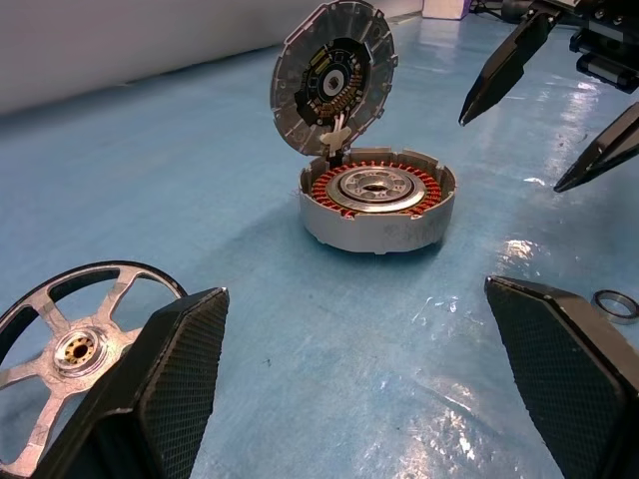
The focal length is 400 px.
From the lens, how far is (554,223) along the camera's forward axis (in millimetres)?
258

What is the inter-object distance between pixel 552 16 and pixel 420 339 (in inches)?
7.79

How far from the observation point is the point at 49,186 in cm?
32.1

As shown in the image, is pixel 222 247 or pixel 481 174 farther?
pixel 481 174

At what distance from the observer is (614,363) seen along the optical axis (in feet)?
0.204

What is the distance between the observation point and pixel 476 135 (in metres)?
0.385

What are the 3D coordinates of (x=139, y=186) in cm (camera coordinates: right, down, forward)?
(-14.7, -5.0, 31.9)

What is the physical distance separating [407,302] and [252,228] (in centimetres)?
11.6

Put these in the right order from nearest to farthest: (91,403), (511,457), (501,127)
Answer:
(91,403) → (511,457) → (501,127)

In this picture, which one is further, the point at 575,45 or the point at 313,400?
the point at 575,45

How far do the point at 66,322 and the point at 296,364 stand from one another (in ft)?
0.306

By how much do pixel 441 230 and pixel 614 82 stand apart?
0.134 metres

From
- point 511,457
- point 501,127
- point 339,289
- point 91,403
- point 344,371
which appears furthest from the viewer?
point 501,127

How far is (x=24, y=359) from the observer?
182mm

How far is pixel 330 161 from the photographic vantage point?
0.870 ft

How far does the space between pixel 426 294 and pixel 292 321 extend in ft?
0.235

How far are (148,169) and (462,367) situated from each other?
30.1cm

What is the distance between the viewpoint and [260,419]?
15.1 cm

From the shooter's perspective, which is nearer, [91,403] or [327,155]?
[91,403]

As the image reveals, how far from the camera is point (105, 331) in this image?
0.494 feet

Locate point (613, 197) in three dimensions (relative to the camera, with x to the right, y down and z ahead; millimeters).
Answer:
(216, -37, 285)

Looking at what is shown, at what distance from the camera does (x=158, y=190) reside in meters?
0.313

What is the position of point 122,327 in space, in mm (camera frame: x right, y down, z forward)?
(-97, 40, 192)
